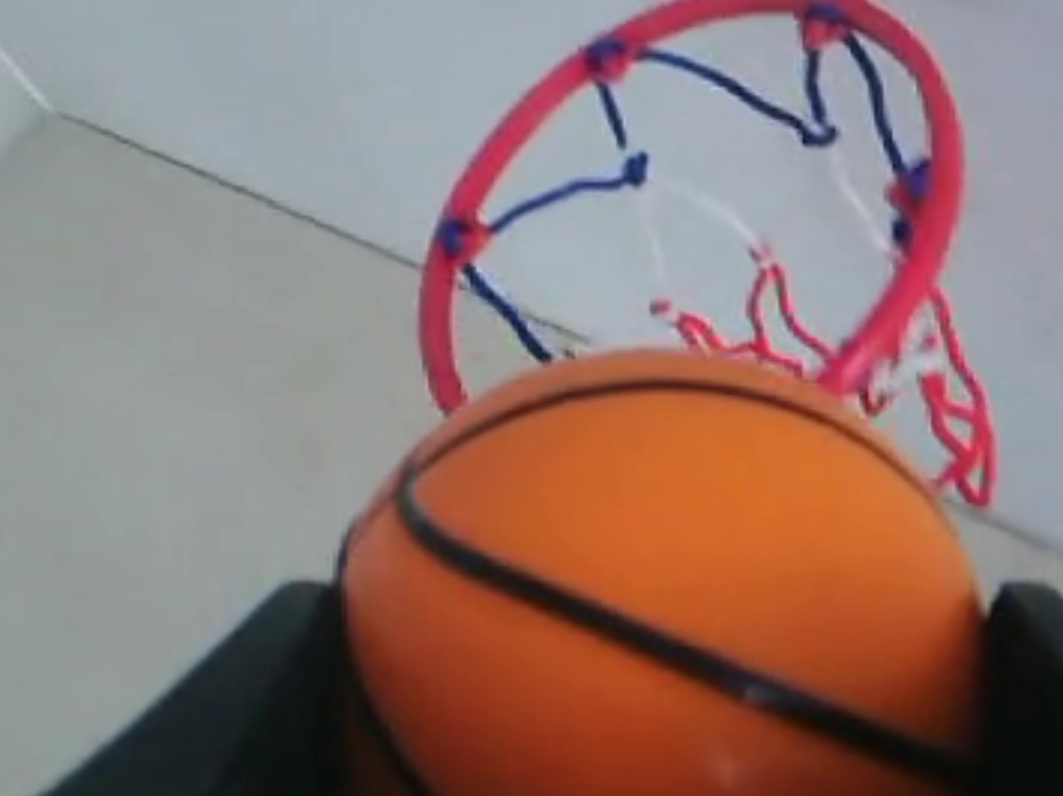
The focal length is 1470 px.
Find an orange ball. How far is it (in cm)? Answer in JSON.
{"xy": [663, 611], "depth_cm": 10.0}
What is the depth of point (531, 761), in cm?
8.8
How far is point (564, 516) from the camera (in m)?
0.105
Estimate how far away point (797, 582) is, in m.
0.103
